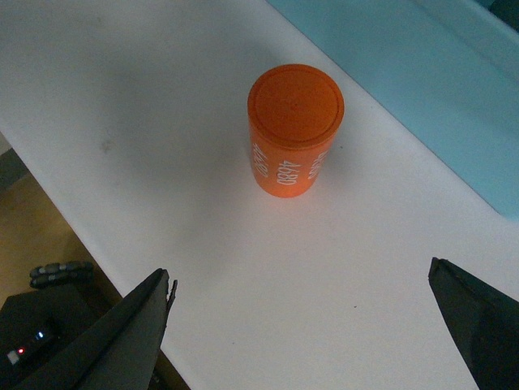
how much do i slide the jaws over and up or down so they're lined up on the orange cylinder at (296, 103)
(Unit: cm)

1.0 right / 3.0 up

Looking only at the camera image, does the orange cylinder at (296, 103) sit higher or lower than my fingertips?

higher

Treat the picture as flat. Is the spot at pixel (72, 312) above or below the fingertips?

below

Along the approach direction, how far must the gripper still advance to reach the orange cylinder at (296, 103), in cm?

8.7

